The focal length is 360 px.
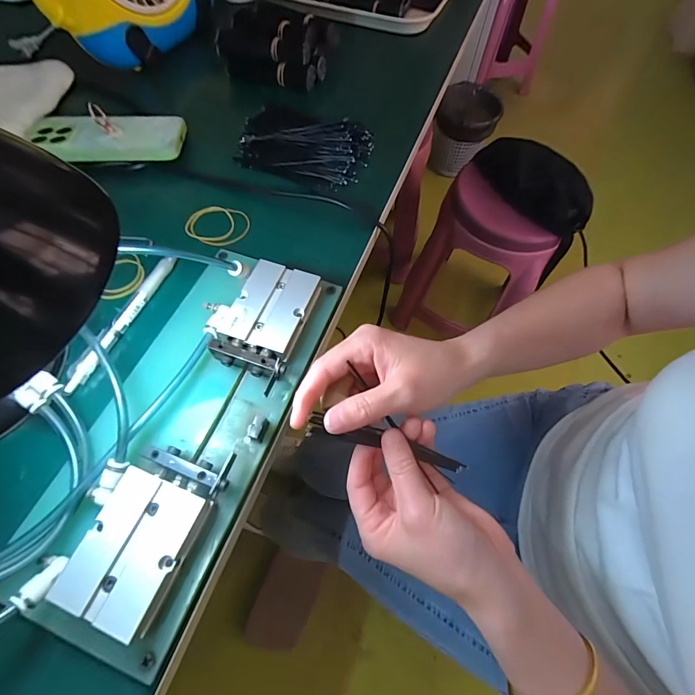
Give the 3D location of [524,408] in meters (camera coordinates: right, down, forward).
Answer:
(0.232, 0.080, 0.479)

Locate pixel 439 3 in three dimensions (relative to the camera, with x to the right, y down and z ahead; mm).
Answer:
(140, -524, 552)

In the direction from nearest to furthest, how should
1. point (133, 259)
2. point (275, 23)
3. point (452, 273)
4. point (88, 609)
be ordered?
point (88, 609) → point (133, 259) → point (275, 23) → point (452, 273)

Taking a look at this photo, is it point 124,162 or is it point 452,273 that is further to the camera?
point 452,273

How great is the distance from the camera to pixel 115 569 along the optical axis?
202 millimetres

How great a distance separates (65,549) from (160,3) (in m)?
0.605

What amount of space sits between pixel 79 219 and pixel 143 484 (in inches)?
6.16

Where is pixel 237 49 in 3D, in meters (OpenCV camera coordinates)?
(-0.138, -0.374, 0.455)

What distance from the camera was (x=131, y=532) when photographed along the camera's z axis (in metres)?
0.210

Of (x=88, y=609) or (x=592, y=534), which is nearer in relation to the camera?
(x=88, y=609)

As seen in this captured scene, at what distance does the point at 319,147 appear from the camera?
1.266 ft

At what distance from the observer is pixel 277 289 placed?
0.952ft

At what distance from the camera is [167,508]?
0.215m

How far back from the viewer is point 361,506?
237 millimetres

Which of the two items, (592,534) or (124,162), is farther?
(124,162)

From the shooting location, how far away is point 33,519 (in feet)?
0.707

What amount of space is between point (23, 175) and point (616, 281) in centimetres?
37.7

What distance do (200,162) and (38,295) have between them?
32.6 centimetres

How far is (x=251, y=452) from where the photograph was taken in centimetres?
24.9

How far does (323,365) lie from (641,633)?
0.281 meters

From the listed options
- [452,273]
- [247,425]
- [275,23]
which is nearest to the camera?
[247,425]

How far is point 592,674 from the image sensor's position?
205 mm

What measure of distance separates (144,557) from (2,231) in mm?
176
